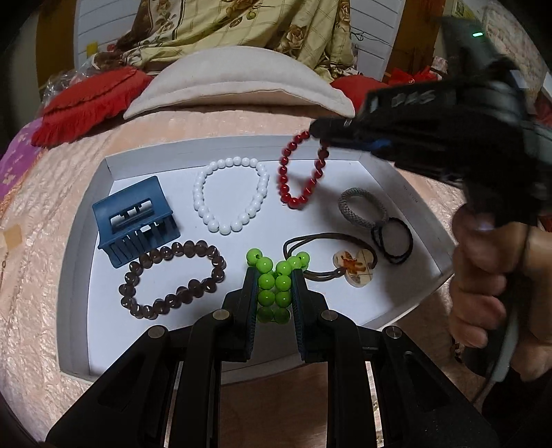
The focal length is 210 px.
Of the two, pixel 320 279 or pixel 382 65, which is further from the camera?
pixel 382 65

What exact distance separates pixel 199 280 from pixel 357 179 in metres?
0.22

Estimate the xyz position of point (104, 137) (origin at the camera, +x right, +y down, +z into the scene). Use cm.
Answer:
(-27.9, -14.7, 24.7)

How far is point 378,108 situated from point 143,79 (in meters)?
0.46

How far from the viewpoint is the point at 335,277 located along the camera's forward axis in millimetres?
156

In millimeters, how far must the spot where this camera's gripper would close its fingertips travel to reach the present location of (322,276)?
44

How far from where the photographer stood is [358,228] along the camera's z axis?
195mm

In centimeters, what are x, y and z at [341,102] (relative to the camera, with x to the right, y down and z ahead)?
(13.0, -23.3, 34.0)

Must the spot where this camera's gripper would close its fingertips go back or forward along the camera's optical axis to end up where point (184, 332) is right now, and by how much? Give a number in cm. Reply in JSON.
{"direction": "back", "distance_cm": 5.8}

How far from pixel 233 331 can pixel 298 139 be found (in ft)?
0.50

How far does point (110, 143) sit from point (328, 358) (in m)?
0.34

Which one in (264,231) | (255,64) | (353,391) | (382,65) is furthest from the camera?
(382,65)

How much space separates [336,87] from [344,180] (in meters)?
0.41

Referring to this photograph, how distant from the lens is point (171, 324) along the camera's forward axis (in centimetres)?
11.5

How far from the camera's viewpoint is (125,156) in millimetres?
177

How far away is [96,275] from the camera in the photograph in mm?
121

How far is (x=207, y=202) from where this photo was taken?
18.6cm

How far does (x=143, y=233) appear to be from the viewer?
0.13 meters

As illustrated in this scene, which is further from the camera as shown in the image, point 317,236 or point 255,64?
point 255,64

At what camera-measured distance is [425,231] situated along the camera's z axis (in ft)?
0.65

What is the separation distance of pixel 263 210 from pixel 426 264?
181mm

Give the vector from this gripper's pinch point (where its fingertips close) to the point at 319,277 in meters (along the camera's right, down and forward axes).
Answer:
(0.034, 0.003, 0.021)

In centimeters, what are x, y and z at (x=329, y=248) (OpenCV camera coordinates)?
(4.8, 1.9, 17.3)

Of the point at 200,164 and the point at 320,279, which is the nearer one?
the point at 320,279

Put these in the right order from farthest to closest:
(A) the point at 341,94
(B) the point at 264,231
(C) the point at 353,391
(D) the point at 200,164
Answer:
(A) the point at 341,94, (D) the point at 200,164, (B) the point at 264,231, (C) the point at 353,391

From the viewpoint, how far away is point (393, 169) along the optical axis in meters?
0.23

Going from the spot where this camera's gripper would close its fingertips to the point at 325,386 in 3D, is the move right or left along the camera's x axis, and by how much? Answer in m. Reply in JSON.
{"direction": "right", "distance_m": 0.034}
